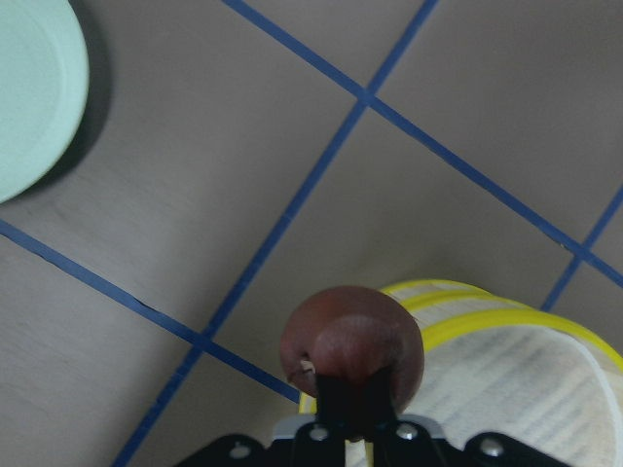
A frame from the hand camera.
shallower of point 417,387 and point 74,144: Point 417,387
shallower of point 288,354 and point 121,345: Point 288,354
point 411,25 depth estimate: 15 inches
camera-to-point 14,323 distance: 13 inches
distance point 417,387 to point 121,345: 11 inches
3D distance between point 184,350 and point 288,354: 9 inches
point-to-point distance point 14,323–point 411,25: 16 inches
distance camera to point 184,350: 14 inches
